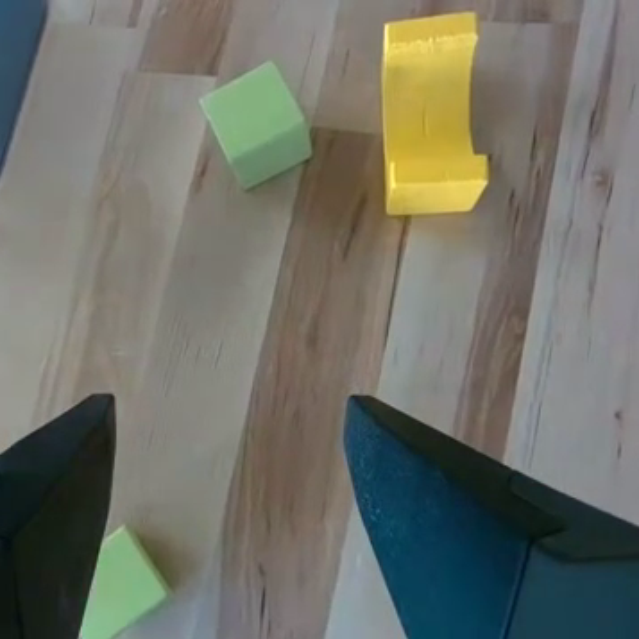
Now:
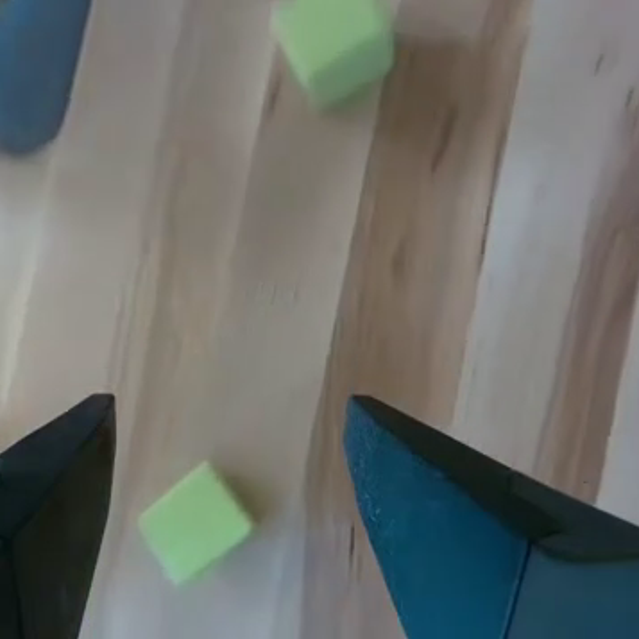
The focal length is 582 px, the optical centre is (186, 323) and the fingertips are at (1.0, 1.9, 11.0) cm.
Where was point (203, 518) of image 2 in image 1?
[119, 584]
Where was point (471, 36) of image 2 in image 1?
[379, 134]
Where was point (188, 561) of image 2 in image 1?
[104, 627]
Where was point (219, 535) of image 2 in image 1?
[135, 600]
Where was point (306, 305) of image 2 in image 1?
[226, 374]
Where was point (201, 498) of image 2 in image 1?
[118, 564]
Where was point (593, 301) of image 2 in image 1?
[481, 380]
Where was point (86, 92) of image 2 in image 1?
[22, 154]
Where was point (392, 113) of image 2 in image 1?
[310, 196]
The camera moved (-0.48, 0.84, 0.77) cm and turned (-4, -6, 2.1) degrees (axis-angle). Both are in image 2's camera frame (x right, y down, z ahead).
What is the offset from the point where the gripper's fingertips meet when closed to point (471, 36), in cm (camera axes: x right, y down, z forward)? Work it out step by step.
Same point in image 1: (379, 134)
Lens distortion: small
With the camera's turn undone = (379, 134) rotated by (4, 6, -2.1) degrees = (447, 70)
Disparity in y = 70 − 36 = 34 px
Pixels from centre = 70 − 323 = -253 px
Depth = (focal length × move down − pixels from centre × move ahead) / disparity = (582 × 0.84 − (-253) × 0.77) / 34 = (488.88 − (-194.81)) / 34 = 683.69 / 34 = 20.1 cm
Right of the camera ≈ 10.0 cm
Down from the camera ≈ -10.1 cm
From the fingertips = (right, down, depth) − fingertips = (10.0, -10.1, 20.1) − (1.0, 1.9, 11.0) = (9.0, -12.0, 9.1) cm
Between the fingers? no
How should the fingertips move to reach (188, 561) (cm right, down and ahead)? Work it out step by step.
Same point in image 1: (104, 627)
Lens distortion: small
With the camera's turn undone = (104, 627) rotated by (4, 6, -2.1) degrees = (177, 576)
Disparity in y = 576 − 561 = 15 px
Pixels from centre = 576 − 323 = 253 px
Depth = (focal length × move down − pixels from centre × move ahead) / disparity = (582 × 0.84 − 253 × 0.77) / 15 = (488.88 − 194.81) / 15 = 294.07 / 15 = 19.6 cm
Right of the camera = (x − centre x) × depth / focal length = (188 − 186) × 19.6 / 582 = 0.1 cm
Down from the camera = (y − centre y) × depth / focal length = (561 − 323) × 19.6 / 582 = 8.0 cm
From the fingertips = (right, down, depth) − fingertips = (0.1, 8.0, 19.6) − (1.0, 1.9, 11.0) = (-0.9, 6.1, 8.6) cm
Between the fingers? no
